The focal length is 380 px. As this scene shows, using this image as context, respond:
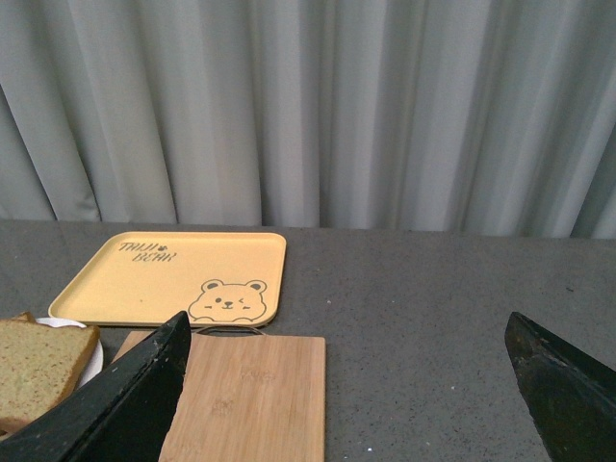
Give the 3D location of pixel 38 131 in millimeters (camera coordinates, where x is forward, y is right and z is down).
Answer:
(637, -454, -175)

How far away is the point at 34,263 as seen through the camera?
630 millimetres

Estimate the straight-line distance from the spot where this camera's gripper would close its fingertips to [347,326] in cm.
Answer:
41.1

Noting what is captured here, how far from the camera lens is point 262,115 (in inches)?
25.50

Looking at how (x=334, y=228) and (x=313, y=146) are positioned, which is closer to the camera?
(x=313, y=146)

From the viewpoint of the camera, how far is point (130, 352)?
0.08 m

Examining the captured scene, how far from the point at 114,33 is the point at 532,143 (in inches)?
26.43

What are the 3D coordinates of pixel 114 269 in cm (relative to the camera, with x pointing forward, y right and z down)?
(60.9, -31.0, 5.3)

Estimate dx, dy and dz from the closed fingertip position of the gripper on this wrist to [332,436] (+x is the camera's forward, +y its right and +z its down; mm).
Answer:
(268, 15, 171)

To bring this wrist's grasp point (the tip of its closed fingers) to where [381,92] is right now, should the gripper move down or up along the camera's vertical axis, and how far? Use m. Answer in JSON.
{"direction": "up", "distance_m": 0.250}

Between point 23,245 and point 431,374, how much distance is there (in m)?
0.70

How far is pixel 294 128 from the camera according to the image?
63.4 cm

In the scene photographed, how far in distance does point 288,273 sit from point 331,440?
0.916 ft

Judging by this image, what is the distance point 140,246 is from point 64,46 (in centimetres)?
33.6

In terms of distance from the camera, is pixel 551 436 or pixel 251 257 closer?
pixel 551 436

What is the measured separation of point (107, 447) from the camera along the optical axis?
0.07 metres

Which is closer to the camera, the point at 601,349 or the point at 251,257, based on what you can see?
the point at 601,349

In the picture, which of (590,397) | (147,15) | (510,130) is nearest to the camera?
(590,397)

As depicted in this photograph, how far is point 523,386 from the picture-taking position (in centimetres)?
9.2

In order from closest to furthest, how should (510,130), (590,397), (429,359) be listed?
1. (590,397)
2. (429,359)
3. (510,130)

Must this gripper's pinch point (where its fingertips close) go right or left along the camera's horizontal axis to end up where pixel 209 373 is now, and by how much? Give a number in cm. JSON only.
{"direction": "left", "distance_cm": 11.6}

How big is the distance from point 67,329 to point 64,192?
386mm

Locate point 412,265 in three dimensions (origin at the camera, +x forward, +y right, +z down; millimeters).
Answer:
(624, 169, 48)

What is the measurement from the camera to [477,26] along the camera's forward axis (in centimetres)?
54.8

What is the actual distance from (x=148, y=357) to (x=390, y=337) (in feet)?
1.43

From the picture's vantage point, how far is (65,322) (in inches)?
18.21

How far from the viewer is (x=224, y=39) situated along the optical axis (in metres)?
0.56
